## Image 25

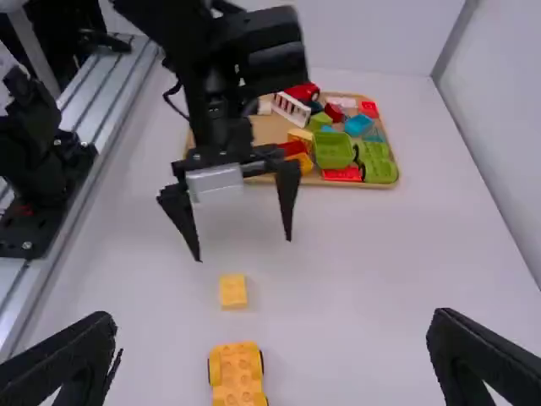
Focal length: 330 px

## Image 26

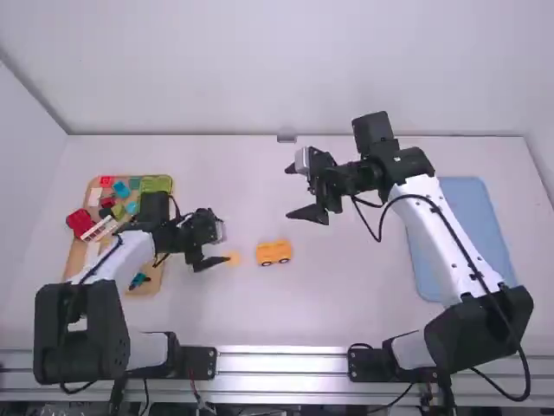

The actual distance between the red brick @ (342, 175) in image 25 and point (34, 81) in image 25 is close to 43.9 cm.
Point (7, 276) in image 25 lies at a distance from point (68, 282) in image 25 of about 6.4 cm.
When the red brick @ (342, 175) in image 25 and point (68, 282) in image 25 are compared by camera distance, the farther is the red brick @ (342, 175) in image 25.
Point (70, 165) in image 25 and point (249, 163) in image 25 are 32.0 cm apart.
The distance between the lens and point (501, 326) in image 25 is 43.6 cm.
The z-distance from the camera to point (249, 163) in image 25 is 30.6 cm.
